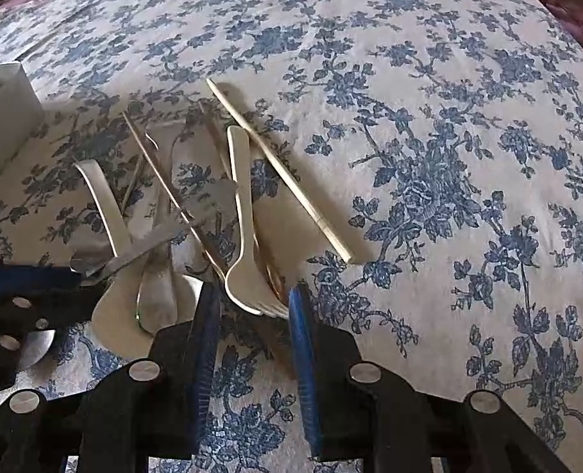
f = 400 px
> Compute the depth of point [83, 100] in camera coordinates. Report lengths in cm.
Close to 29.9 centimeters.
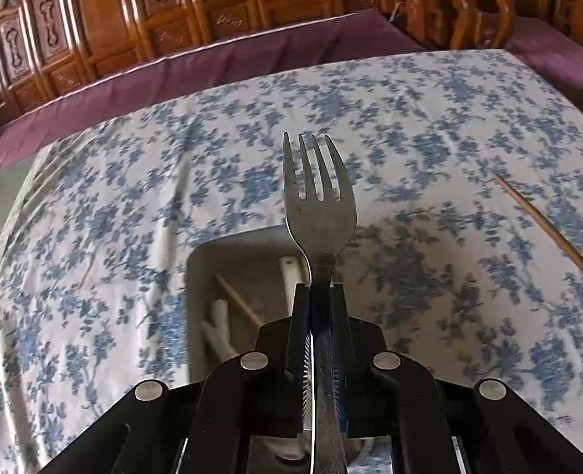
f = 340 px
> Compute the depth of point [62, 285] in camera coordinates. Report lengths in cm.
Close to 37.2 centimeters.
